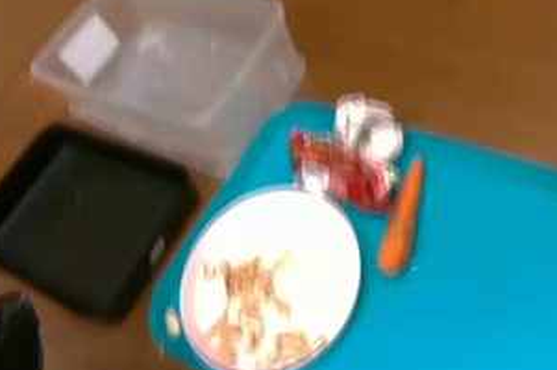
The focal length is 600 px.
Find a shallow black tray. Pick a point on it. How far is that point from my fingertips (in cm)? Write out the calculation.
Where the fingertips would meet: at (322, 327), depth ≈ 9.5 cm
Shallow black tray: at (76, 222), depth ≈ 72.7 cm
Ahead = object depth − fingertip depth = 72.7 − 9.5 = 63.2 cm
Right of the fingertips ≈ -30.0 cm
Down from the fingertips ≈ 10.7 cm
Total distance = √(ahead² + right² + down²) = √(63.2² + (-30.0)² + 10.7²) = 70.8 cm
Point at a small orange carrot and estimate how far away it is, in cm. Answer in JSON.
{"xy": [396, 246], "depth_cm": 55.2}
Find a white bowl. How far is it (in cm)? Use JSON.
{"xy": [282, 221], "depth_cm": 62.6}
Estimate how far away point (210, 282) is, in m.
0.614
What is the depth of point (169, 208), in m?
0.696
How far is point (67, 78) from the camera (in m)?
0.824
